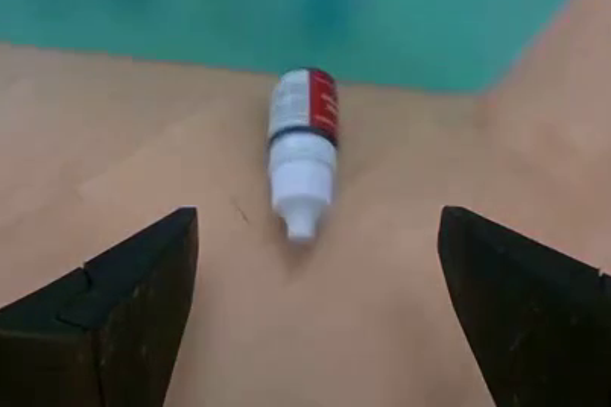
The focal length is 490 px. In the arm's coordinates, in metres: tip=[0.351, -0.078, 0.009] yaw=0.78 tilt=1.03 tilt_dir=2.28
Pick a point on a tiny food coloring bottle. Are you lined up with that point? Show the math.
Tiny food coloring bottle: at (303, 137)
Where the gripper would land if it went straight down: (297, 245)
Offset right in the image ≈ 0.001 m
Offset up in the image ≈ 0.025 m
Image right, in the arm's axes = (cos(yaw), sin(yaw)) = (cos(0.78), sin(0.78)) = (0.711, 0.703)
Image up, in the arm's axes = (-sin(yaw), cos(yaw)) = (-0.703, 0.711)
Move = offset right · image right + offset up · image up = 0.001 · (0.711, 0.703) + 0.025 · (-0.703, 0.711) = (-0.017, 0.018) m
New position = tip + move = (0.351, -0.078) + (-0.017, 0.018) = (0.334, -0.060) m
Length of the move = √((-0.017)² + 0.018²) = 0.025 m
Lined up (within 0.02 m)? 0.025 ≥ 0.02, so no
